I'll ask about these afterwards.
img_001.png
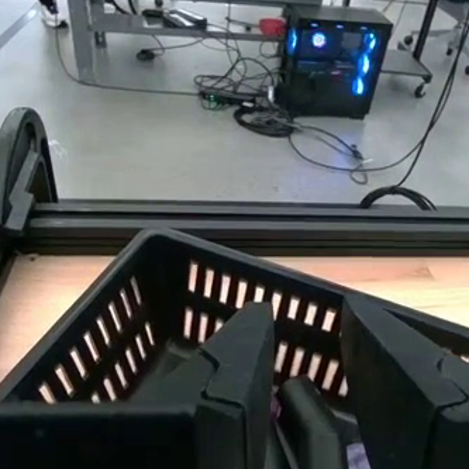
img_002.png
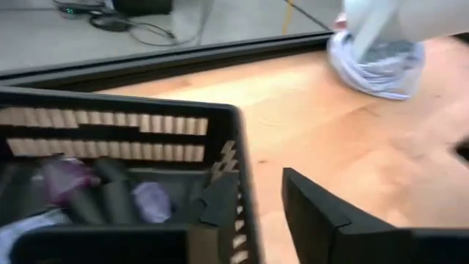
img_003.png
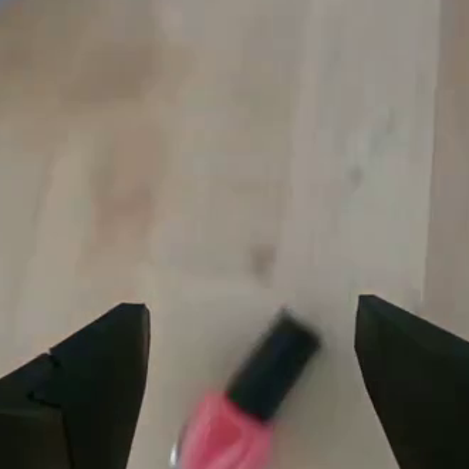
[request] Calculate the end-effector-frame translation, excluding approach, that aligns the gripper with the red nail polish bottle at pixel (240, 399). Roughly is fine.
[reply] Slide 0 cm left and 4 cm down.
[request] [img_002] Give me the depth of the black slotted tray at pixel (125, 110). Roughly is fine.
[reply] 14 cm or so.
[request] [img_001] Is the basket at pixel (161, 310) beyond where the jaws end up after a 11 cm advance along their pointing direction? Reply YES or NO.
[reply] NO
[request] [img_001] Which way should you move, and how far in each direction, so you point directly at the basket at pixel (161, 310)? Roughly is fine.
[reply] The offset is 5 cm left and 4 cm down.
